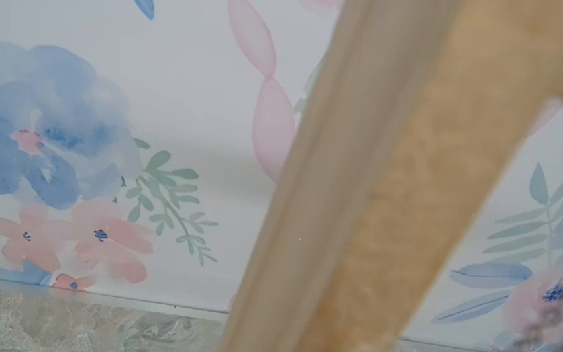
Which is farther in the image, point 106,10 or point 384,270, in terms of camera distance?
point 106,10

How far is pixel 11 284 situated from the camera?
0.39m

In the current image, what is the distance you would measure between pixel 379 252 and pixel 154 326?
0.40 m

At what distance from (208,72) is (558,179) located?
1.074 feet

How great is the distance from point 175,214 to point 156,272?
7.2 centimetres

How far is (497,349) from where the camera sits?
1.779 feet

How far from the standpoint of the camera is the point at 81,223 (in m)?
0.39

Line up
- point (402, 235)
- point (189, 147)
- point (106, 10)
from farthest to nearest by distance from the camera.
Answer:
1. point (189, 147)
2. point (106, 10)
3. point (402, 235)

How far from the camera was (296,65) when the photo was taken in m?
0.34

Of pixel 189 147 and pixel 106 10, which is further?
pixel 189 147

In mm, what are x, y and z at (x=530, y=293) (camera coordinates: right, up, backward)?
(272, -125, -511)

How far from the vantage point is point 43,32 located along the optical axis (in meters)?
0.30

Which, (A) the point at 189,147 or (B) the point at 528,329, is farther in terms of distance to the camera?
(B) the point at 528,329

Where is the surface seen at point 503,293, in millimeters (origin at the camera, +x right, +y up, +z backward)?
(242, -124, -506)

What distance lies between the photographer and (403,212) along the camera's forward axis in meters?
0.04

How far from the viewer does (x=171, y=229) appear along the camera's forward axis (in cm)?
40.6

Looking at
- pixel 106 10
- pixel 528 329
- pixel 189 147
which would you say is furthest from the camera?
pixel 528 329

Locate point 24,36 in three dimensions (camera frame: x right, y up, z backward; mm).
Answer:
(-180, 90, -304)

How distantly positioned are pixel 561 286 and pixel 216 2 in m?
0.46

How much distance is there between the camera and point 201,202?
0.39 meters

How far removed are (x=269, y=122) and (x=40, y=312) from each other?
26.0 cm

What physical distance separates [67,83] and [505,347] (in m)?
0.55

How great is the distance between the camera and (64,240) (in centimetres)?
39.5
